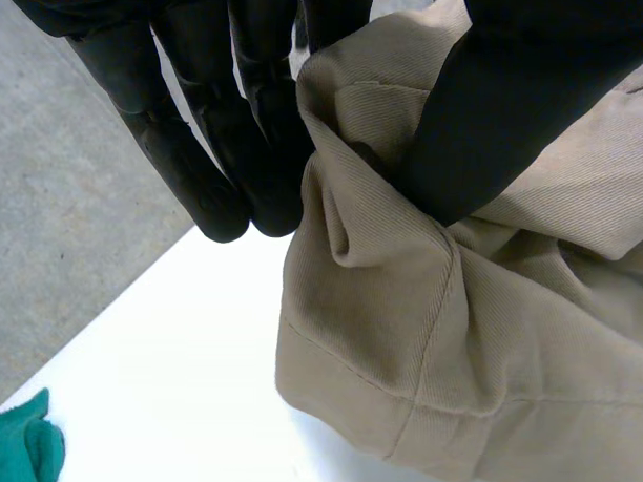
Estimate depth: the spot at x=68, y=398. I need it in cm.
46.4
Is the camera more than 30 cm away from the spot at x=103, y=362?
yes
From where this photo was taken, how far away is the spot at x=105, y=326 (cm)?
56.3
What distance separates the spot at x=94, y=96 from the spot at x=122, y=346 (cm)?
35.4
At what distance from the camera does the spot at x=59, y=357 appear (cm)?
58.0
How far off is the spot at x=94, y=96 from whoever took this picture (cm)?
58.1
